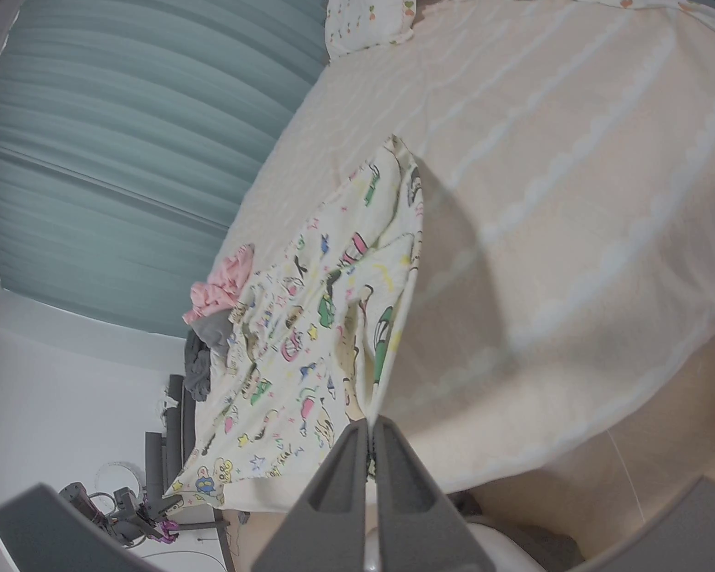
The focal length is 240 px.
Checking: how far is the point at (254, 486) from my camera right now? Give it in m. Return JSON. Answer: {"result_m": 0.36}
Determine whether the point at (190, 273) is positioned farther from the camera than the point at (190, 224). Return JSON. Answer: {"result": true}
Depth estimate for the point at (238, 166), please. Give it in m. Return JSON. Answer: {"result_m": 1.43}
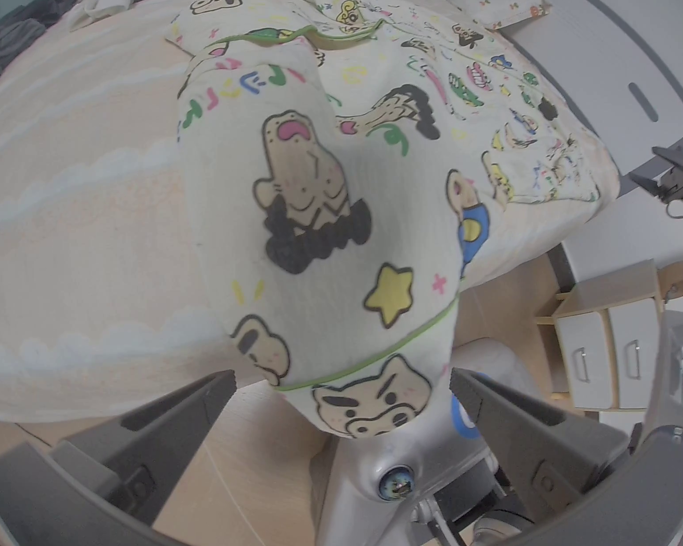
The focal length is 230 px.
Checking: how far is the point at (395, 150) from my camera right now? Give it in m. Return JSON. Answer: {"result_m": 0.09}
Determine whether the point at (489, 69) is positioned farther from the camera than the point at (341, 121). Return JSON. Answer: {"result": true}
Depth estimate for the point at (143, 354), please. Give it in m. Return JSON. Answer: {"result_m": 0.07}
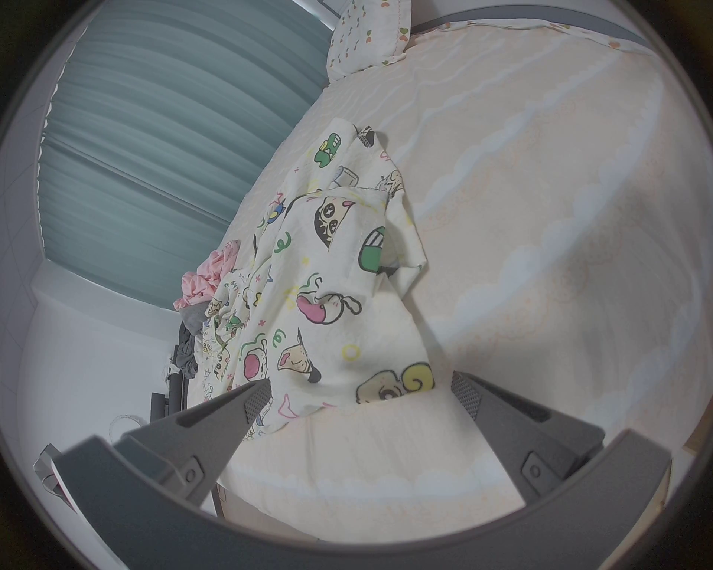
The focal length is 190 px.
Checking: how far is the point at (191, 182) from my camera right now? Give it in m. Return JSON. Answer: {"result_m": 1.11}
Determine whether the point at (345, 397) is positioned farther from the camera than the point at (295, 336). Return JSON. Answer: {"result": false}
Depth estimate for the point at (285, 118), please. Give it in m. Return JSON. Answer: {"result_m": 1.04}
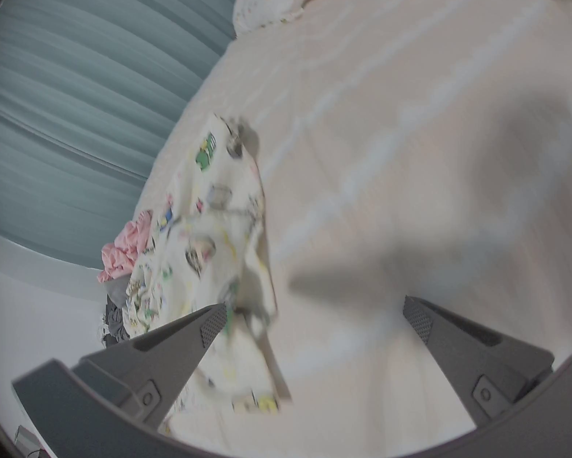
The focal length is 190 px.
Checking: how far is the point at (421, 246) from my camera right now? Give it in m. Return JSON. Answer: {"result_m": 0.07}
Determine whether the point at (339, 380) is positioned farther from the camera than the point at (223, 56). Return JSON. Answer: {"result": false}
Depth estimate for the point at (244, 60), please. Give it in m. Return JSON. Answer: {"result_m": 0.37}
